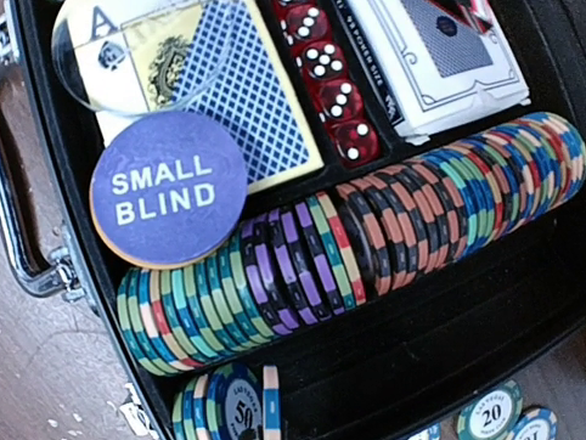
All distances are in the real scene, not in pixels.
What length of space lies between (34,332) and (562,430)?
0.919 feet

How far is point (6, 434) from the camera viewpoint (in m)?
0.14

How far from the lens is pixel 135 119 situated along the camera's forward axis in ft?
0.40

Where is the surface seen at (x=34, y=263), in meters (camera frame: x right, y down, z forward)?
(-0.101, 0.017, 0.139)

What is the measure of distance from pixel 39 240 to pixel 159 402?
0.08 meters

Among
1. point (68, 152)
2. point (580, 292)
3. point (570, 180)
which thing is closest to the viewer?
point (68, 152)

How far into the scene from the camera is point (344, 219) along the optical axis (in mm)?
122

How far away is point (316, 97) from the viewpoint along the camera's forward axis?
0.469ft

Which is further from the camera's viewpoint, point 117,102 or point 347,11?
point 347,11

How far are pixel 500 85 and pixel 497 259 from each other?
75 mm

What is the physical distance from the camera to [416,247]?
0.399 ft

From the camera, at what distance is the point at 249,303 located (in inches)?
4.52

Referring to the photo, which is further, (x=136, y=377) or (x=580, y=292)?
(x=580, y=292)

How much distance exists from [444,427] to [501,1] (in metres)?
0.19

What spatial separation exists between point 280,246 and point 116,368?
3.61 inches

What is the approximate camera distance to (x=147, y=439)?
0.494 feet

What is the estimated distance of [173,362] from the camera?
0.377 ft

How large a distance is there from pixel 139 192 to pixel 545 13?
17.5 centimetres

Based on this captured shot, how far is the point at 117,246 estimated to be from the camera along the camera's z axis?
0.359 ft

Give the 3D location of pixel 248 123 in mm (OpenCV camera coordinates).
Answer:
(-14, -31, 130)

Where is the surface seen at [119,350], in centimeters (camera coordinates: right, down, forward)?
(-5.4, 4.1, 11.7)

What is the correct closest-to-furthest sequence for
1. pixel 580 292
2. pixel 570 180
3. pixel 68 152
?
pixel 68 152
pixel 570 180
pixel 580 292
